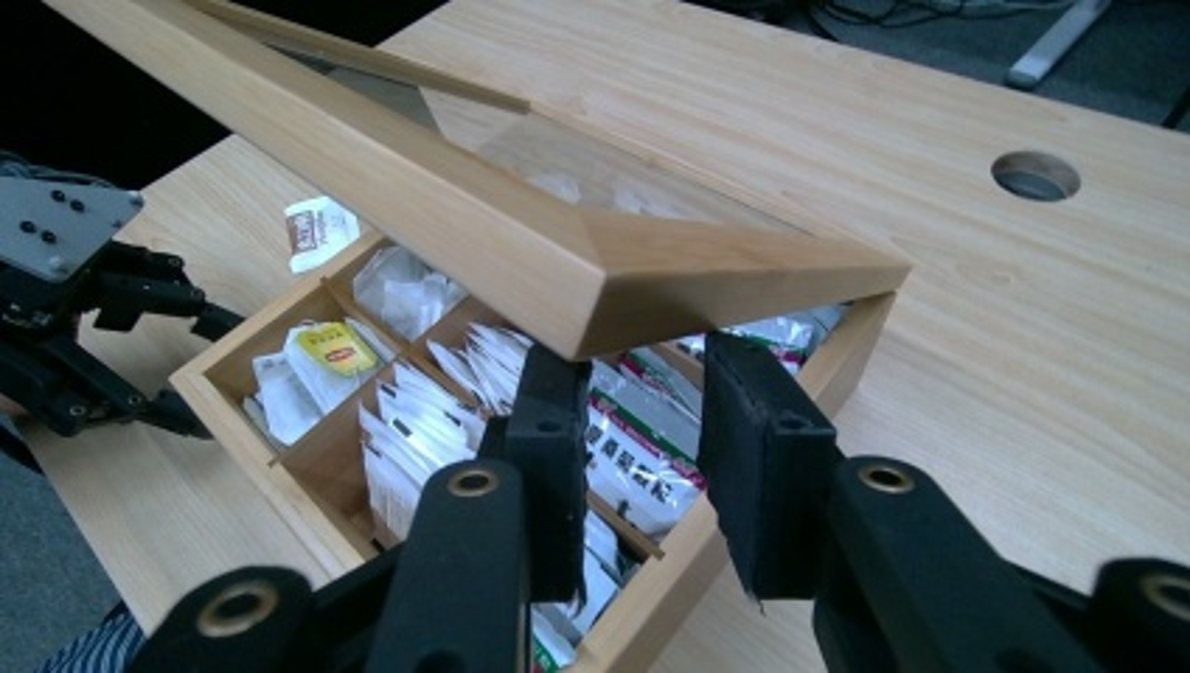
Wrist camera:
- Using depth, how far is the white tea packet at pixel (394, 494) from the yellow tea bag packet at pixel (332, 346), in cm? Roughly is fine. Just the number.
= 8
